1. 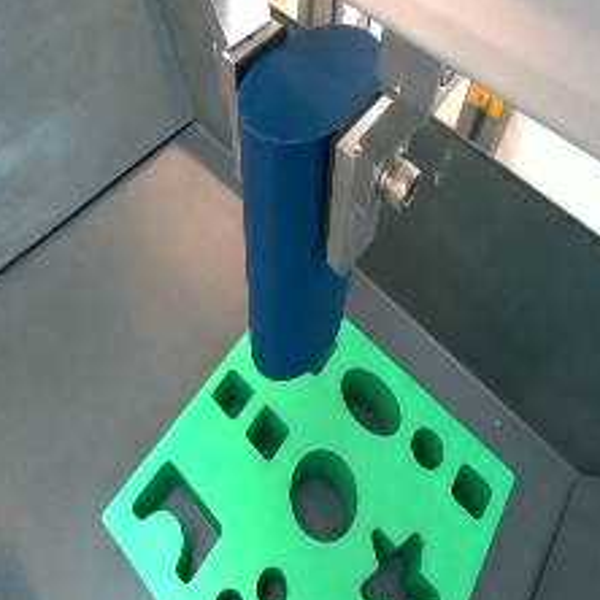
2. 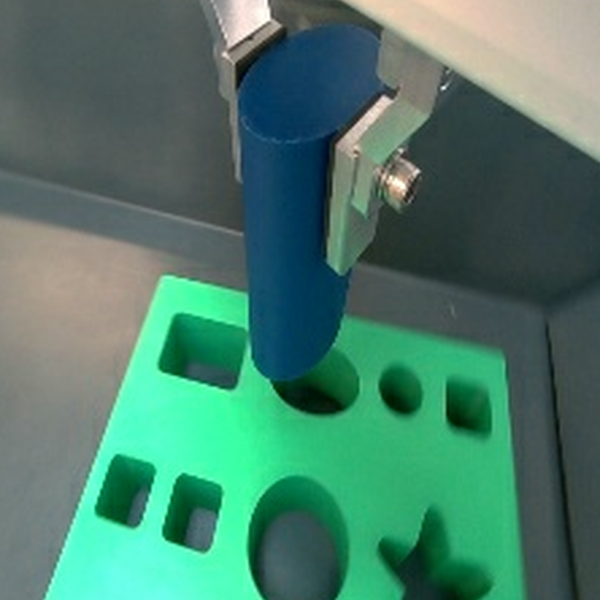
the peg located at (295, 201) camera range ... 0.119 m
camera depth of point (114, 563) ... 0.211 m
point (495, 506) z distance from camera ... 0.233 m
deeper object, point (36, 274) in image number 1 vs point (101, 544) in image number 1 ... point (36, 274) in image number 1
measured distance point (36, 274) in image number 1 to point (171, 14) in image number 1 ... 0.282 m
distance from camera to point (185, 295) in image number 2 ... 0.286 m
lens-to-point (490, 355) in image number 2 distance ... 0.275 m
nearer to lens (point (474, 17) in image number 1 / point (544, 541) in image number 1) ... point (474, 17) in image number 1
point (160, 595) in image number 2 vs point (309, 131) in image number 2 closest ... point (309, 131) in image number 2
